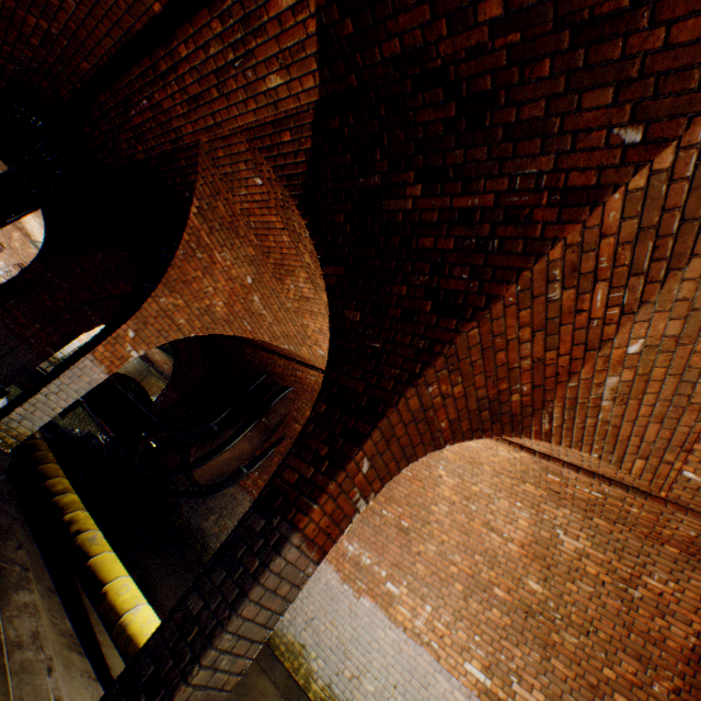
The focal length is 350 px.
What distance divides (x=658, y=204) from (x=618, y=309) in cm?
71

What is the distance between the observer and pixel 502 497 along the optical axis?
5539mm

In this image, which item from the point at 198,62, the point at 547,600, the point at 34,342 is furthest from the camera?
the point at 34,342

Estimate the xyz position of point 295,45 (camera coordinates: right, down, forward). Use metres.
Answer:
(-0.40, -2.22, 2.55)

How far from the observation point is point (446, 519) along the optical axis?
20.4 ft

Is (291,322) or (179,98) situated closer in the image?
(179,98)

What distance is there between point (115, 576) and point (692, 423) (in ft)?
20.5

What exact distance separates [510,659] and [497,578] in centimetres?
98

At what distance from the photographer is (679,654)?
14.0 feet

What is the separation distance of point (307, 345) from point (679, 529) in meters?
5.47

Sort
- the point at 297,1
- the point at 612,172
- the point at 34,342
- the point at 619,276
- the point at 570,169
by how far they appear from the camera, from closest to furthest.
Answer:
the point at 612,172 → the point at 570,169 → the point at 619,276 → the point at 297,1 → the point at 34,342

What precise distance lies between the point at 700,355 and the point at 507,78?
2.24m

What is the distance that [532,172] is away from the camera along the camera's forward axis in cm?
209

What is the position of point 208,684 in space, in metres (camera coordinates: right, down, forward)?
(-0.81, 1.90, 2.00)

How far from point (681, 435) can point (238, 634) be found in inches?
147

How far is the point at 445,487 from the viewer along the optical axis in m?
6.24

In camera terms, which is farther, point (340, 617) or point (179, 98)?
point (340, 617)

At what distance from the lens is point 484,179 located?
2283 mm

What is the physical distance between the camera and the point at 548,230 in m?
2.10

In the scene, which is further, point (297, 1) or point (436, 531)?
point (436, 531)

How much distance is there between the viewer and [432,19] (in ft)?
6.46

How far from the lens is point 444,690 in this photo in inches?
201

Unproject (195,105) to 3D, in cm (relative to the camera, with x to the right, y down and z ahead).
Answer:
(-162, -255, 365)
